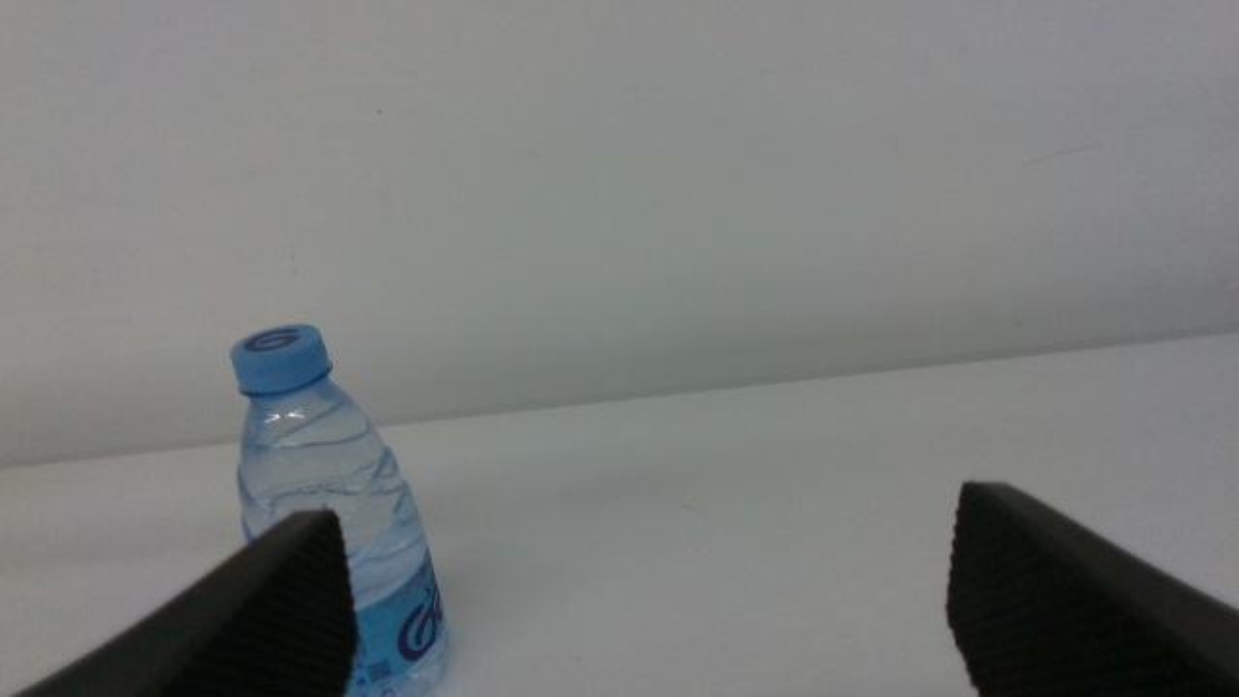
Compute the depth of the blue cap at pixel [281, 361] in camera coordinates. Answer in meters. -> 0.325
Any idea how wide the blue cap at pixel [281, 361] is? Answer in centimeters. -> 3.2
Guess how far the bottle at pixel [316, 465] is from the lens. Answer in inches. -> 12.8
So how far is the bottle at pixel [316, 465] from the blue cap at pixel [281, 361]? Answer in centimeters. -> 4.1
